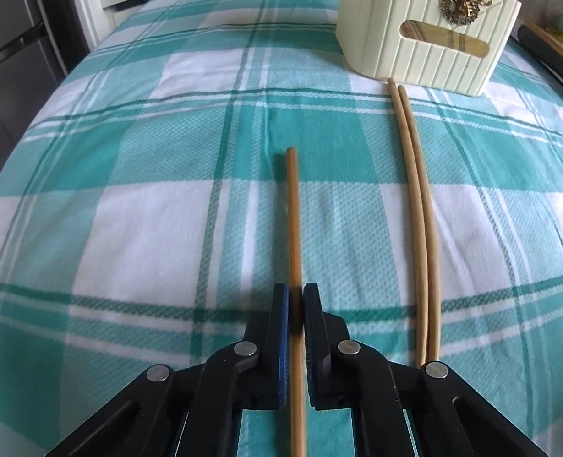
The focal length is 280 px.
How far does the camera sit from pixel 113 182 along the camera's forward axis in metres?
0.164

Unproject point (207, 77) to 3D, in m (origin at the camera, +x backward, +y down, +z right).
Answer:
(-0.223, -0.135, -0.068)

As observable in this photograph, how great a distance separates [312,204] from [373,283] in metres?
0.054

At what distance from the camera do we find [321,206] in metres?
0.154

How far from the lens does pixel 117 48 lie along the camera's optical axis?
286 millimetres

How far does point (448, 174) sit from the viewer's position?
0.167m

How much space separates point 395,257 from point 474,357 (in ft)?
0.232

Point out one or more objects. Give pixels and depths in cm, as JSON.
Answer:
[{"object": "cream ribbed holder", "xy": [423, 36], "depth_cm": 17.8}, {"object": "gold ornament", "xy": [460, 4], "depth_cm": 13.9}, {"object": "single chopstick", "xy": [293, 215], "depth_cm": 14.9}, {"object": "checked cloth", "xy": [134, 215], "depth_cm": 15.1}]

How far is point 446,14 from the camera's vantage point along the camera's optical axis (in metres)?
0.152

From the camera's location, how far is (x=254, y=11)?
1.060ft

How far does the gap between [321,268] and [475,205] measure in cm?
11.5

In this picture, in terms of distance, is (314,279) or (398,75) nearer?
(314,279)

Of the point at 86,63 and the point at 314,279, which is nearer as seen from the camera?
the point at 314,279

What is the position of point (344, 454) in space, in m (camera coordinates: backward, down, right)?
(-0.091, 0.098, 0.026)

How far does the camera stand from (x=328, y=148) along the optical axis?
17.7cm

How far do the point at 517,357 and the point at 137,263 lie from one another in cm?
21.7

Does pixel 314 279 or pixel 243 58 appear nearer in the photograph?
pixel 314 279

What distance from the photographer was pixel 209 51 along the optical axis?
25.1 cm
